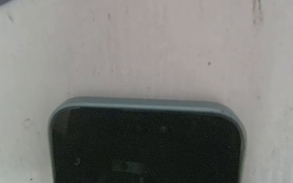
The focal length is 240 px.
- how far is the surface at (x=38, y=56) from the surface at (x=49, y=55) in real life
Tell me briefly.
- Estimated: 0.4 centimetres.
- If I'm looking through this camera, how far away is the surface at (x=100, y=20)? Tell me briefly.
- About 8.3 centimetres.
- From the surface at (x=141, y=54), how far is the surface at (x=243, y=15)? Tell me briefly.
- roughly 3.5 centimetres
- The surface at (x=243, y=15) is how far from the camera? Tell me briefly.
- Roughly 8.1 centimetres from the viewpoint.
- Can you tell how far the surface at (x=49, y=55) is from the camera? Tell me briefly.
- Close to 8.7 centimetres.
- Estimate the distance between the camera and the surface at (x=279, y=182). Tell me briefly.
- It's roughly 9.9 centimetres from the lens.
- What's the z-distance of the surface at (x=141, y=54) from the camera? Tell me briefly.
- 8.6 centimetres, roughly.
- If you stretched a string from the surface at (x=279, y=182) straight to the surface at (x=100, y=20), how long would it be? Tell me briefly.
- They're about 8.9 centimetres apart.
